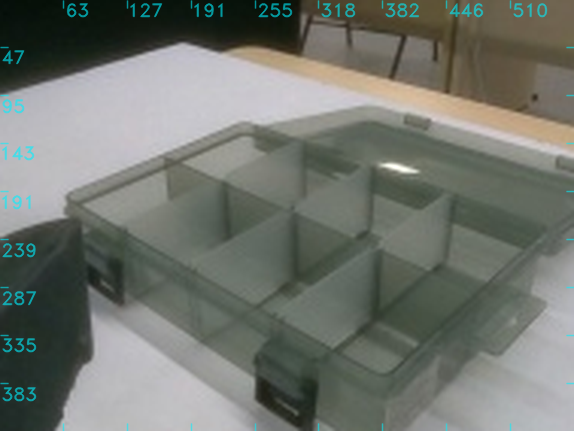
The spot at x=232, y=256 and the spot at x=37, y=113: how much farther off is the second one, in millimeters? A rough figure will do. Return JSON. {"answer_mm": 246}
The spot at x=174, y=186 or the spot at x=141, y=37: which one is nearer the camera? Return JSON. {"answer": "spot at x=174, y=186"}
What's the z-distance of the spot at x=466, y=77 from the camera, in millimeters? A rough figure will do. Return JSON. {"answer_mm": 1884}
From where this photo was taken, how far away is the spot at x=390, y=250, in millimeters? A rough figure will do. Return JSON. {"answer_mm": 294}
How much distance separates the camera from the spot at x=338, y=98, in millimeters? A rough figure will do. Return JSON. {"answer_mm": 561}
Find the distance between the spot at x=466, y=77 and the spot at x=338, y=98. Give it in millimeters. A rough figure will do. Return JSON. {"answer_mm": 1434}
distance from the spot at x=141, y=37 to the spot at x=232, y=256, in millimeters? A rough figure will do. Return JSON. {"answer_mm": 960}
